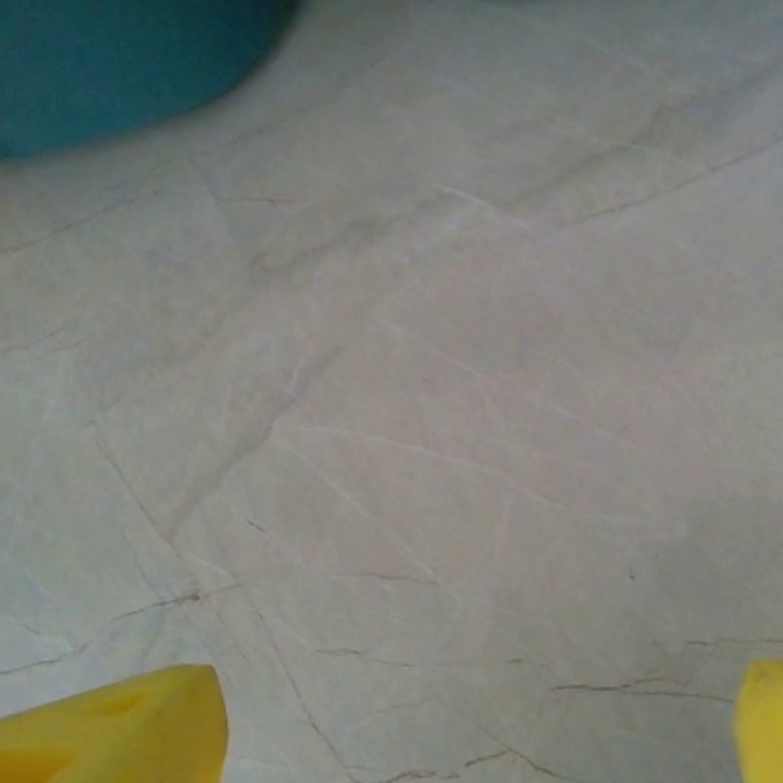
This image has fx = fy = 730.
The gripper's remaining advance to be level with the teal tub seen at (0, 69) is 11 centimetres.
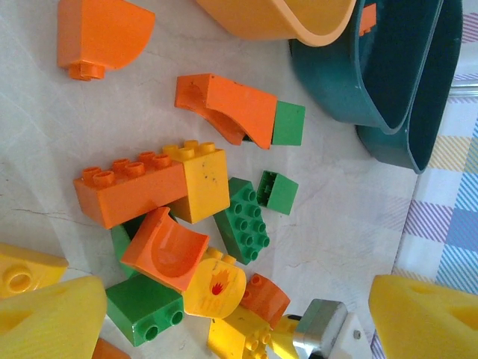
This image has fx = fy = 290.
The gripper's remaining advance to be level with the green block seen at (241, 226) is 12 centimetres.
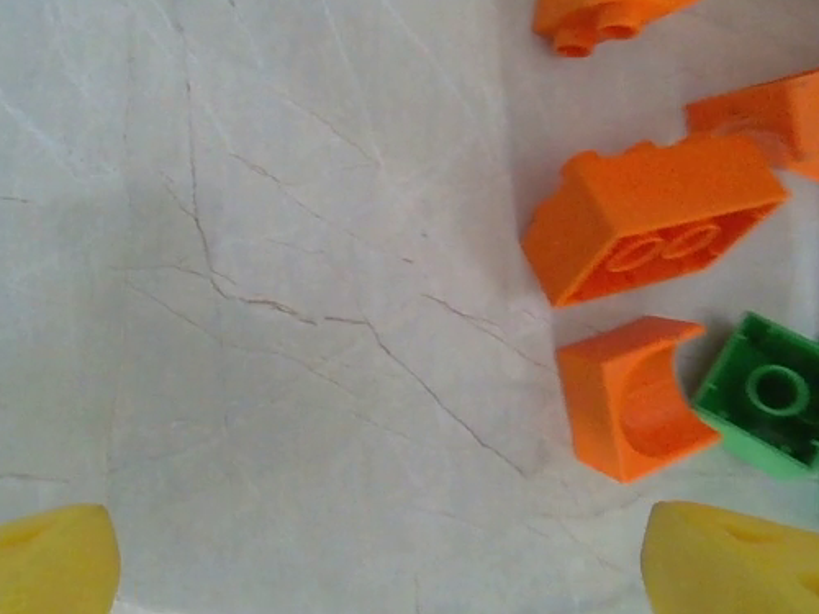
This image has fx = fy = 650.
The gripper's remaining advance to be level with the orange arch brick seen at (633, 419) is 6 centimetres.
